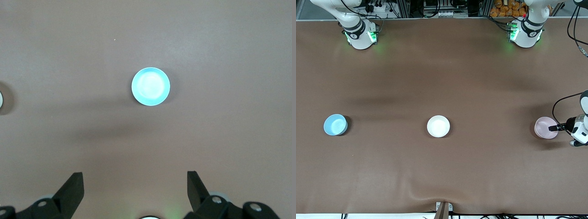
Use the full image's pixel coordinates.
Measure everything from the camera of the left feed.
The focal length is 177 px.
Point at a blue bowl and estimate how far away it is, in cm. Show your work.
Location: (151, 86)
Edge pixels: (136, 100), (164, 73)
Span in pixels = √((164 - 136)² + (100 - 73)²) = 39 px
True span ≈ 12.4 cm
Distance from the camera = focal length × true span / span in pixels = 177 × 12.4 / 39 = 56.3 cm
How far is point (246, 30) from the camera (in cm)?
55.1
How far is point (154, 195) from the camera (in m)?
0.68
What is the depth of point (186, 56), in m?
0.57
